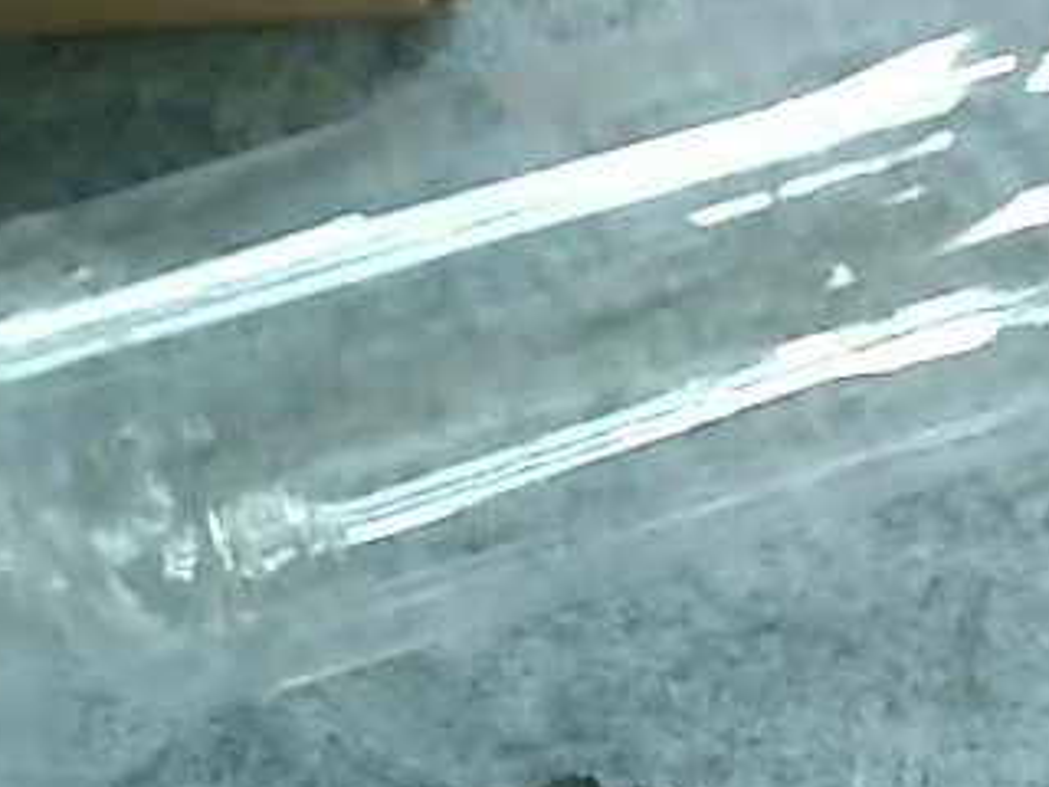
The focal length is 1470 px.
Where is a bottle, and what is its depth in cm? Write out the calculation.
Location: (322, 398)
Edge pixels: (636, 43), (786, 515)
Apparent size = sqrt((786 - 636)^2 + (515 - 43)^2) = 495 px
True size ≈ 4.9 cm
Distance from the camera = focal length * true size / apparent size = 1470 * 4.9 / 495 = 14.6 cm
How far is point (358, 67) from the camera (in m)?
0.147
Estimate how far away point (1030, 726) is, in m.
0.136
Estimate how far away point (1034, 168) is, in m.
0.143
